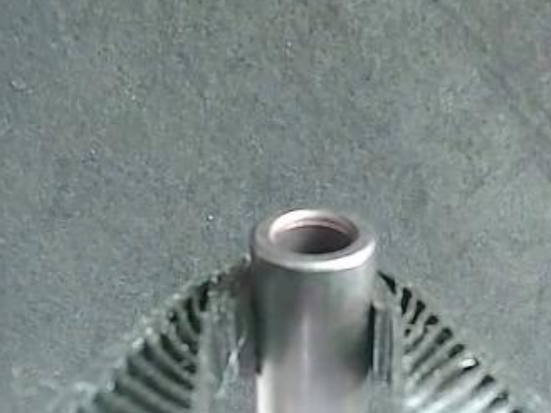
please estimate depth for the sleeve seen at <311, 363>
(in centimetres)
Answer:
12.4 cm.
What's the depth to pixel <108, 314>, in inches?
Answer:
10.1 in.
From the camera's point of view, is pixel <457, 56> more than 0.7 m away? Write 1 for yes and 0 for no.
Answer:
0
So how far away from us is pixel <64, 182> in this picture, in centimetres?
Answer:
24.9 cm.
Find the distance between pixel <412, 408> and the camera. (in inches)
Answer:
3.9 in.
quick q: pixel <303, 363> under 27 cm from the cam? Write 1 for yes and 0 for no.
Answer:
1
